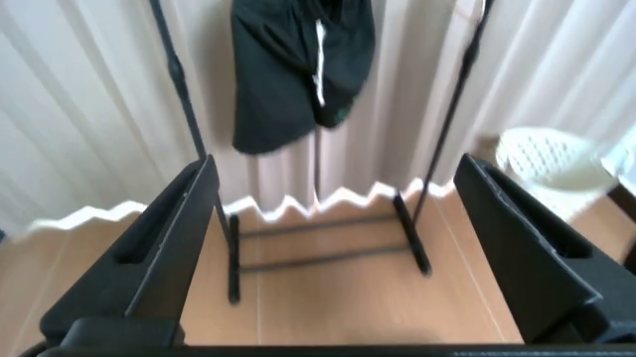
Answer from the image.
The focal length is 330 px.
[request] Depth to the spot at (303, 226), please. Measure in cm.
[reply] 140.9 cm
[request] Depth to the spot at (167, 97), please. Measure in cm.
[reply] 103.6 cm
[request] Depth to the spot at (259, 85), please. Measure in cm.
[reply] 63.7 cm
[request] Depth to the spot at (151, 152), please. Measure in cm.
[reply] 114.2 cm
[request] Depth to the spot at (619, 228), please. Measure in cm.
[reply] 141.3 cm
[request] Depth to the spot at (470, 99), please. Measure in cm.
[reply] 118.2 cm
